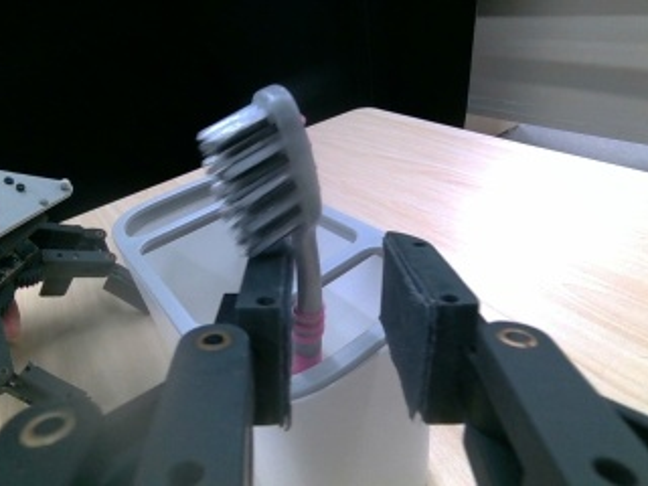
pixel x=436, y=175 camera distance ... 17.5 inches.
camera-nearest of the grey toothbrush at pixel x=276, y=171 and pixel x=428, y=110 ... The grey toothbrush at pixel x=276, y=171.
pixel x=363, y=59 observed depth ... 56.9 inches.
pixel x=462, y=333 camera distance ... 3.0 inches.
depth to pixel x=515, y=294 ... 11.4 inches.
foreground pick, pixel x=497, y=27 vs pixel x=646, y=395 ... Pixel x=646, y=395.
